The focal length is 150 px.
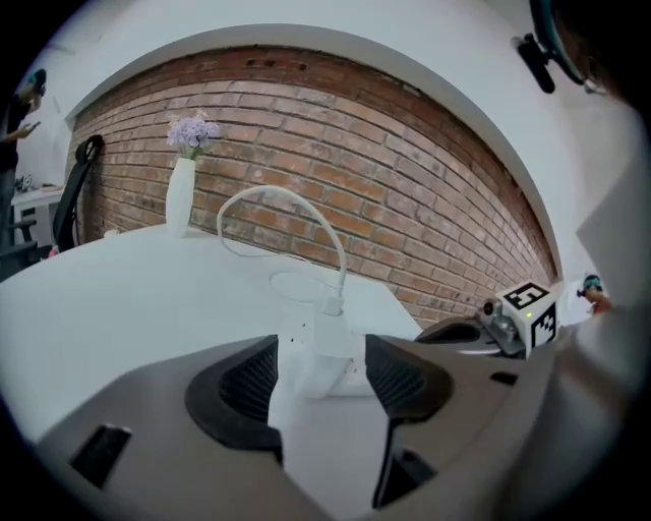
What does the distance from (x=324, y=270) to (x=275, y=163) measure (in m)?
0.359

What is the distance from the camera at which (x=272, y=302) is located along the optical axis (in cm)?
25.3

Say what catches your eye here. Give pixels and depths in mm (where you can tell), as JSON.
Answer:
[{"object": "brick wall", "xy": [408, 193], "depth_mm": 446}, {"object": "white charger", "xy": [323, 350]}]

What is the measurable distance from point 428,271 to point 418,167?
384mm

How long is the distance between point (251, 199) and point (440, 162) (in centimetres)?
65.4

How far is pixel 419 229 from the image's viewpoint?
0.486 meters

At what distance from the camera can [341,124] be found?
1.223 feet

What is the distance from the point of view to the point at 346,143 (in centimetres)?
39.3

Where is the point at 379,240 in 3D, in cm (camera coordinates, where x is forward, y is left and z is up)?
(49.0, -17.9, 6.4)

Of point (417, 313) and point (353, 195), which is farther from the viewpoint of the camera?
point (417, 313)

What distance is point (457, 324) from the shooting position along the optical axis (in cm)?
17.0

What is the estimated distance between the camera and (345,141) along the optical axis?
0.391 metres

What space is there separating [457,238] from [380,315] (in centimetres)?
49.2

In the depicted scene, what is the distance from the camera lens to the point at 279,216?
0.448m

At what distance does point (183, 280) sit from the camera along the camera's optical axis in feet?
0.695

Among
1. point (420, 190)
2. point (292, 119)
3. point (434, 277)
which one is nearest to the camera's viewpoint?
point (292, 119)

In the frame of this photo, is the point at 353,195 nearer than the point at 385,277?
Yes

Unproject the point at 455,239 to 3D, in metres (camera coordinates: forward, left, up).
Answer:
(0.505, -0.517, 0.081)
